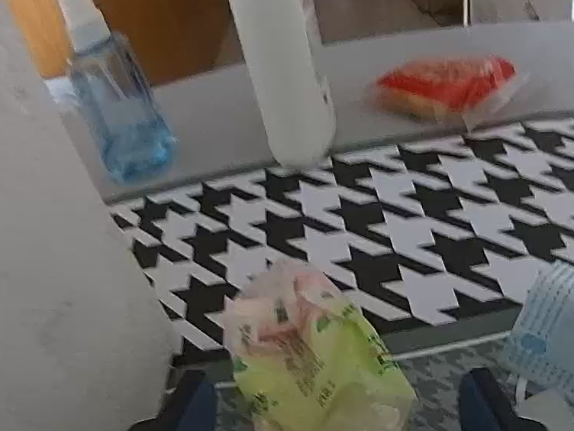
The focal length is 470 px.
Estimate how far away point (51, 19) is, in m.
1.001
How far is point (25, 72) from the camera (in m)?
0.093
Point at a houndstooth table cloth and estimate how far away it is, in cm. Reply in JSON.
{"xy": [485, 212], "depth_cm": 20.3}
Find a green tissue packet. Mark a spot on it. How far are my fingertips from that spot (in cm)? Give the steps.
Where the fingertips would meet: at (335, 376), depth ≈ 13.1 cm
Green tissue packet: at (325, 395), depth ≈ 12.5 cm
Ahead = object depth − fingertip depth = 12.5 − 13.1 = -0.6 cm
Right of the fingertips ≈ -0.3 cm
Down from the fingertips ≈ 0.4 cm
Total distance = √(ahead² + right² + down²) = √((-0.6)² + (-0.3)² + 0.4²) = 0.8 cm
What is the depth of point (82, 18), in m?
0.201
